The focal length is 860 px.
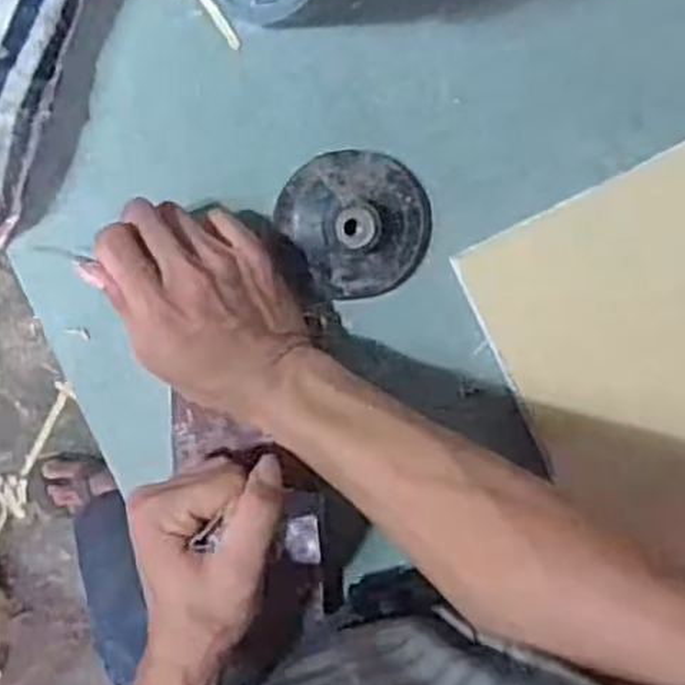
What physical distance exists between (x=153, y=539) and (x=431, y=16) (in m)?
0.324

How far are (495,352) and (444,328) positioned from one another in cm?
3.2

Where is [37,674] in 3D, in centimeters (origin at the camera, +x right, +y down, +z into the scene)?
(-51.4, 55.9, 141.0)

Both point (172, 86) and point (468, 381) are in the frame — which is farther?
point (468, 381)

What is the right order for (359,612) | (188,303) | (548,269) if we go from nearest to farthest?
(188,303) → (359,612) → (548,269)

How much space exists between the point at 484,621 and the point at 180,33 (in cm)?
33.9

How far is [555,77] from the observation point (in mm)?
499

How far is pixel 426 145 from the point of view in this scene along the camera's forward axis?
503 mm

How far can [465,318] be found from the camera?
521 millimetres

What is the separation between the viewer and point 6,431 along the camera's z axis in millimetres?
1308

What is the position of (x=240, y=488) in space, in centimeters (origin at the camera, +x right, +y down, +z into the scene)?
(-5.0, 6.9, 41.2)

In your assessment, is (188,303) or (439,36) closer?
(188,303)

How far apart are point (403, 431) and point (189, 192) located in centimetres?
19.4

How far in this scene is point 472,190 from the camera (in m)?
0.510

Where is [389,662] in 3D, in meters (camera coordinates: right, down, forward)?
(0.019, 0.139, 0.386)

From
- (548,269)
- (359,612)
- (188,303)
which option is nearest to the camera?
(188,303)

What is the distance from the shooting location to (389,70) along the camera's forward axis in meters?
0.495

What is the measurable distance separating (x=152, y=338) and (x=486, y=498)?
174 millimetres

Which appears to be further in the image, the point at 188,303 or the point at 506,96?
the point at 506,96

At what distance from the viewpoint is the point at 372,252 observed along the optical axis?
484 millimetres

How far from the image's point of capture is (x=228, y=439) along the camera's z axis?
492 millimetres

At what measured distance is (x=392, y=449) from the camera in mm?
407

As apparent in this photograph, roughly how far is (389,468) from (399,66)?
0.233 meters
